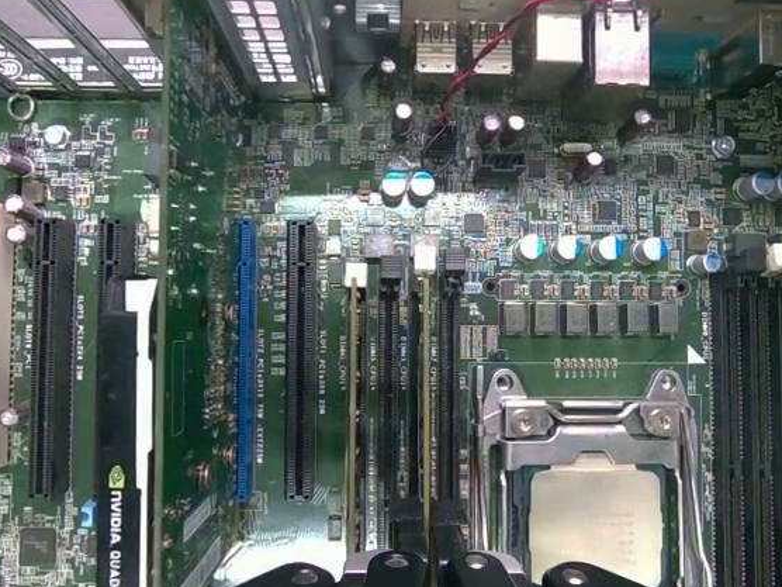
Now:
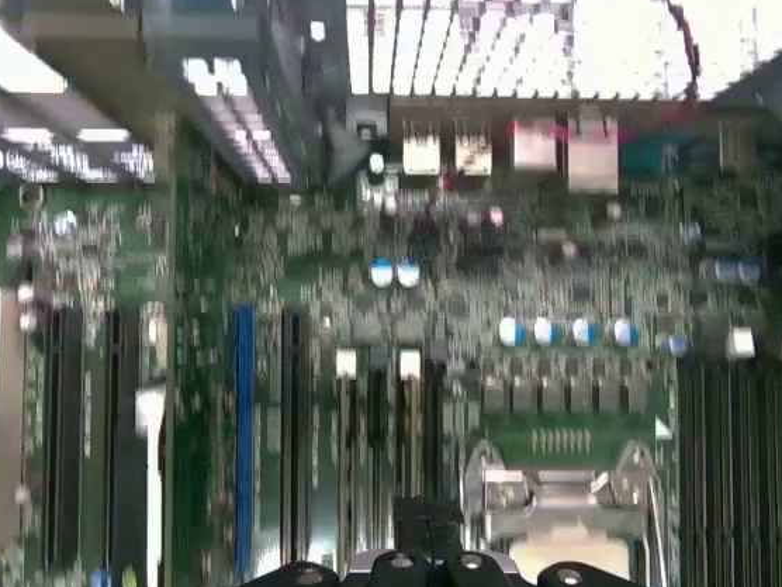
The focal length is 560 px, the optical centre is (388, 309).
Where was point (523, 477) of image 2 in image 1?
[546, 404]
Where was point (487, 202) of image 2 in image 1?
[506, 112]
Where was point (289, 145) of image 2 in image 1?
[295, 27]
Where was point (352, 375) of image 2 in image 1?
[362, 286]
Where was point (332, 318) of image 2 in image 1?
[341, 236]
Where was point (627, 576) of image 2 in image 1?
[659, 510]
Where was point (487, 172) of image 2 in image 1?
[507, 70]
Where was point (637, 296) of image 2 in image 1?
[667, 213]
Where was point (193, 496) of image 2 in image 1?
[189, 393]
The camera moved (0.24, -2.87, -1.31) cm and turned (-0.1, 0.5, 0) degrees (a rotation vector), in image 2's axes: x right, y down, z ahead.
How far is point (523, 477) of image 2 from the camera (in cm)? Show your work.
In image 1: (546, 404)
Lens distortion: small
With the camera's turn undone = (546, 404) rotated by (0.1, -0.5, 0) degrees = (541, 403)
Shift in y = 403 - 477 = -74 px
Pixels from centre = 403 - 309 = 94 px
Depth = (focal length × move down - pixels from centre × move ahead) / shift = (560 × (-2.87) - 94 × (-1.31)) / (-74) = (-1607.2 - (-123.14)) / (-74) = -1484.06 / (-74) = 20.1 cm
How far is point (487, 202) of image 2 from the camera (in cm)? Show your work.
In image 1: (506, 112)
Lens distortion: small
With the camera's turn undone = (506, 112) rotated by (0.1, -0.5, 0) degrees = (501, 111)
Shift in y = 111 - 202 = -91 px
Pixels from centre = 111 - 309 = -198 px
Depth = (focal length × move down - pixels from centre × move ahead) / shift = (560 × (-2.87) - (-198) × (-1.31)) / (-91) = (-1607.2 - 259.38) / (-91) = -1866.58 / (-91) = 20.5 cm
